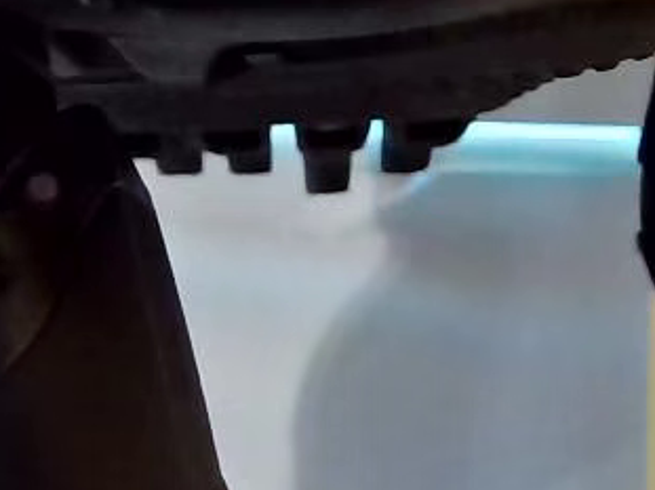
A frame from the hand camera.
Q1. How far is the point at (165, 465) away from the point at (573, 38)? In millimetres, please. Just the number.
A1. 64

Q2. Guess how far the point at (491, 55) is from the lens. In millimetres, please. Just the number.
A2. 73

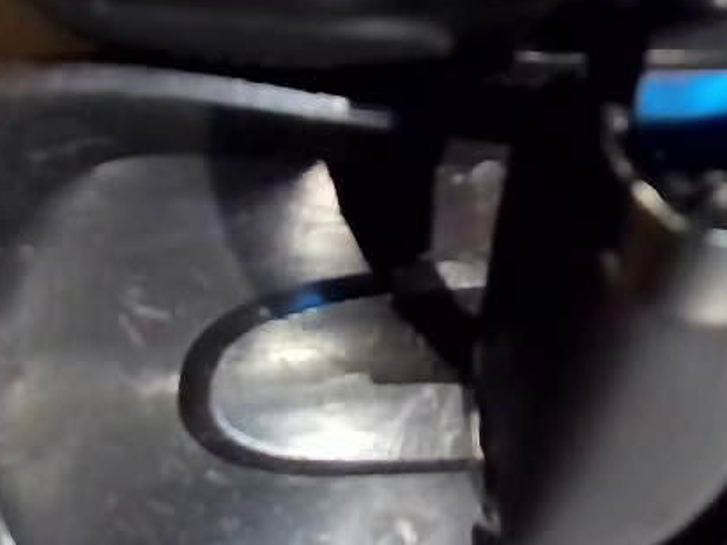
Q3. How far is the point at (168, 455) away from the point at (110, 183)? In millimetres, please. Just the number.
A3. 53

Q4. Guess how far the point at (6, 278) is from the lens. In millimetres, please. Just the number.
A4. 82

